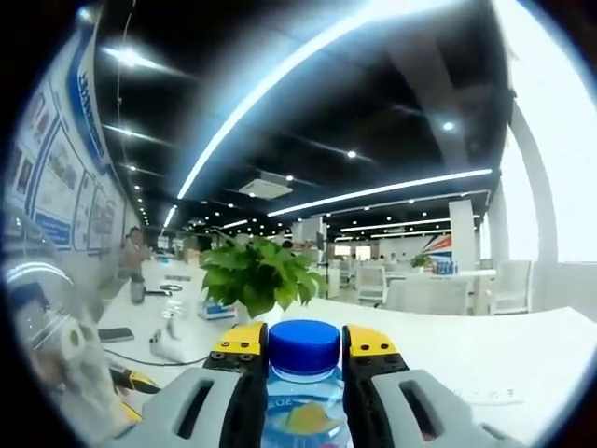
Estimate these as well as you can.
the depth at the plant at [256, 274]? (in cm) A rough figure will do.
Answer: 48
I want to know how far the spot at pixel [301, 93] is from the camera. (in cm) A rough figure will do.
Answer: 201
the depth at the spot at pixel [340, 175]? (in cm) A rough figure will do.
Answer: 371
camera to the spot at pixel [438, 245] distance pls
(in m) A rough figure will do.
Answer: 4.14
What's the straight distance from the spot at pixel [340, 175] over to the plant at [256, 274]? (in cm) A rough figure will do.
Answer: 352
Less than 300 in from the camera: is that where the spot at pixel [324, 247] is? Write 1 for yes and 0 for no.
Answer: 1
